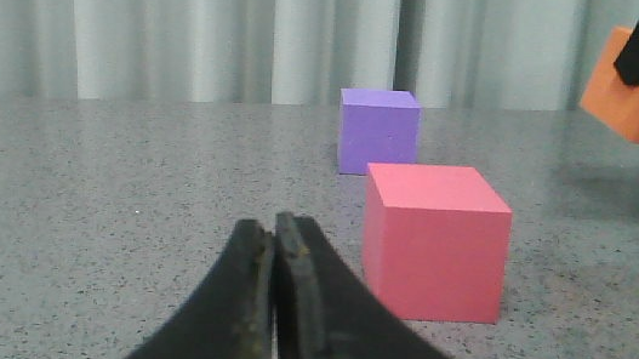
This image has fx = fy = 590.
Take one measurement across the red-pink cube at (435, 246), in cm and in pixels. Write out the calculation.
Physical size: about 8.1 cm
Edge pixels: (432, 319), (440, 166)
Apparent size = sqrt((440 - 432)^2 + (319 - 166)^2) = 153 px
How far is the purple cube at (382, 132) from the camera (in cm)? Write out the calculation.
Physical size: about 6.1 cm
Edge pixels: (340, 130), (417, 134)
Apparent size = sqrt((417 - 340)^2 + (134 - 130)^2) = 77 px
Distance = focal length * physical size / apparent size = 590 * 6.1 / 77 = 46.7 cm
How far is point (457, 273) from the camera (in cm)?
28.9
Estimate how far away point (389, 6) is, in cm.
69.2
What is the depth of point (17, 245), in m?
0.36
